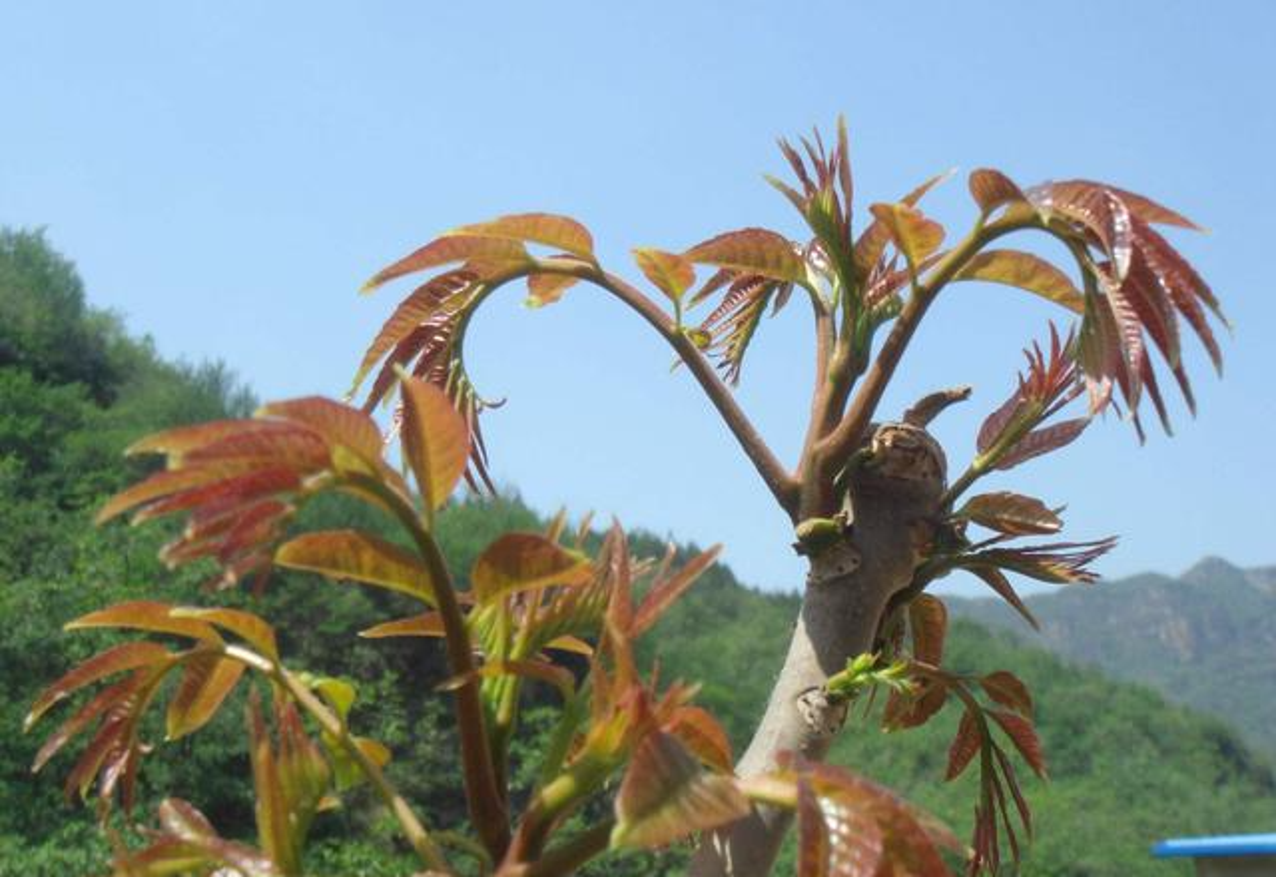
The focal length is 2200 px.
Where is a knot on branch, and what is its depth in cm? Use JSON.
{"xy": [900, 465], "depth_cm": 61.4}
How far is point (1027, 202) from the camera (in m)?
0.551
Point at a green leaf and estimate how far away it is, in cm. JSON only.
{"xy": [357, 561], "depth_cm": 49.5}
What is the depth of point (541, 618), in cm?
51.1
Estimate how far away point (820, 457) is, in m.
0.612
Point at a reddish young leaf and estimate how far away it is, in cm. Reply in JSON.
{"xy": [449, 256], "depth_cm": 61.4}
